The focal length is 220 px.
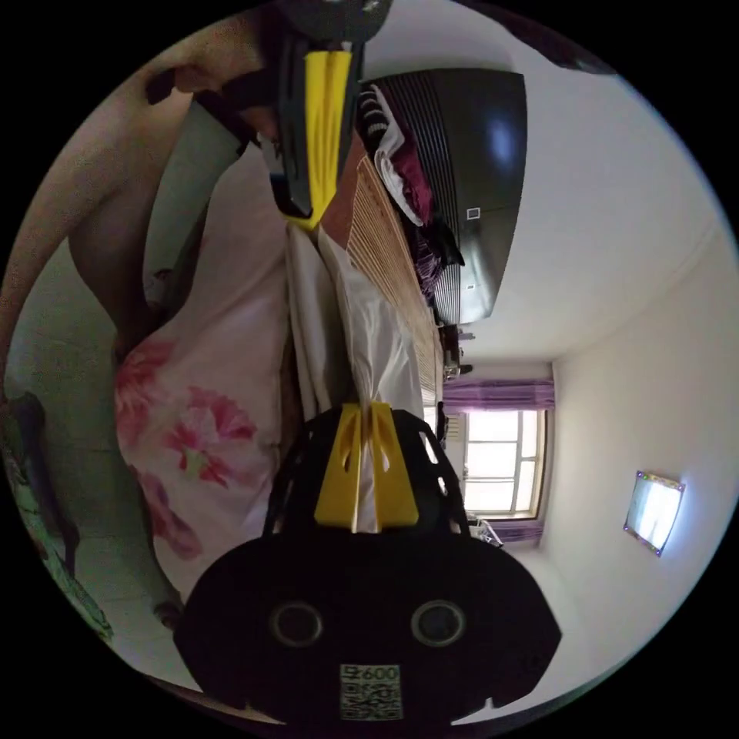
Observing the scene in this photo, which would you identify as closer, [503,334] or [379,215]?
[379,215]

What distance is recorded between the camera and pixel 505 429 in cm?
463.1

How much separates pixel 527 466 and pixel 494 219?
522.6cm

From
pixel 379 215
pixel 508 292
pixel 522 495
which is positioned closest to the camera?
pixel 379 215

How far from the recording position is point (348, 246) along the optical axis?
1.013ft

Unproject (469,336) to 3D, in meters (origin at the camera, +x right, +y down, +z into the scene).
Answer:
(1.568, -0.656, 3.039)

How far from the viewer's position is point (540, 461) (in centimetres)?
383.1

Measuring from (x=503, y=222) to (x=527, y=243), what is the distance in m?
0.40

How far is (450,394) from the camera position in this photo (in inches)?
203.06

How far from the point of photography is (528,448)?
4.18 m

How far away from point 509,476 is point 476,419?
1663 millimetres

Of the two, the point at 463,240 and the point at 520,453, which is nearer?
the point at 463,240

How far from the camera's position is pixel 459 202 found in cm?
96.3

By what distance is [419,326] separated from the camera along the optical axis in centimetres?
88.9

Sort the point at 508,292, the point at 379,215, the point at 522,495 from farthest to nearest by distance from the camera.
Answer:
the point at 522,495 > the point at 508,292 > the point at 379,215

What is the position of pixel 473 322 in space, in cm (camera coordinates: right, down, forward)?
(151.4, -80.9, 281.2)

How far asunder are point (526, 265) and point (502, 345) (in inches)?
92.14

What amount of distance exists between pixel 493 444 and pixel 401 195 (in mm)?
5552

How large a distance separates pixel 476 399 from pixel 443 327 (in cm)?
282.4

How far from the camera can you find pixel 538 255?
132.7 cm

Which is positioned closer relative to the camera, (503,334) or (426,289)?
(426,289)

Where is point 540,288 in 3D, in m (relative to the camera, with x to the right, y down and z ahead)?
(1.831, -0.958, 1.751)

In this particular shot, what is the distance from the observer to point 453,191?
0.89 m
